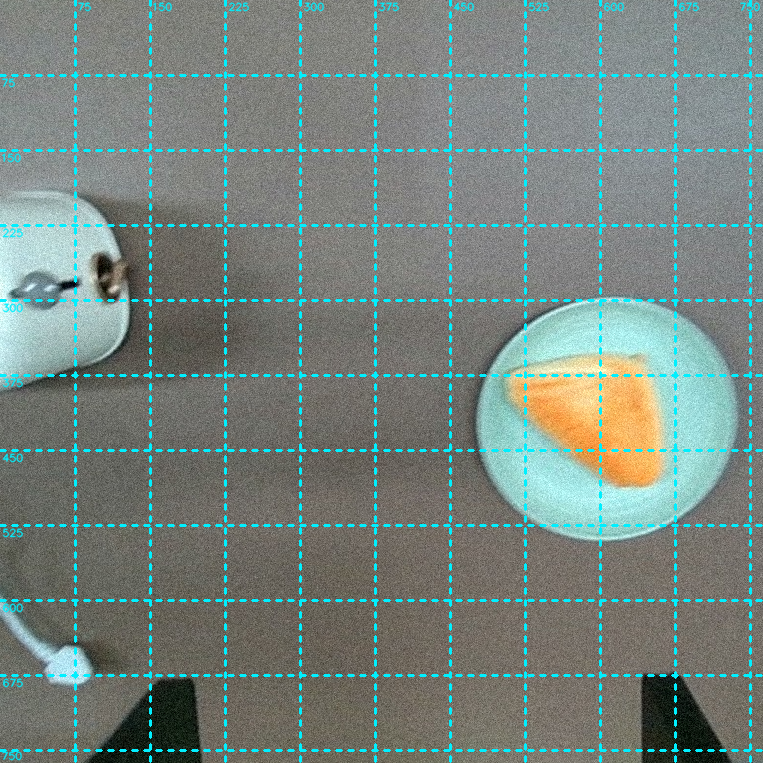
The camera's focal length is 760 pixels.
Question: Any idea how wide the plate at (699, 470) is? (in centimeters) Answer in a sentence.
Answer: For the plate at (699, 470), the width is 20.6 cm.

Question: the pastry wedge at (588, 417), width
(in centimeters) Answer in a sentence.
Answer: The width across the pastry wedge at (588, 417) works out to 9.6 cm.

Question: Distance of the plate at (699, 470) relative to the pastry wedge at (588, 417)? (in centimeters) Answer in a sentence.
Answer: As the crow flies, the pastry wedge at (588, 417) to the plate at (699, 470) is 11.2 cm.

